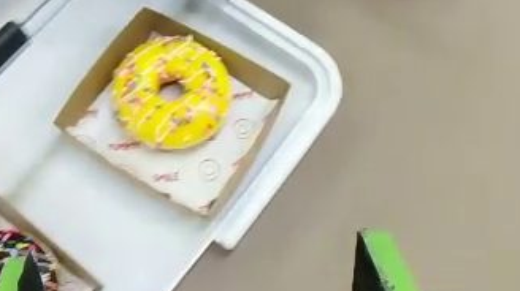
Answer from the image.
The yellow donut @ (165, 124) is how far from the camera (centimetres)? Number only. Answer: 43.2
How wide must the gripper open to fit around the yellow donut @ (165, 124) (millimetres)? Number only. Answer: 90
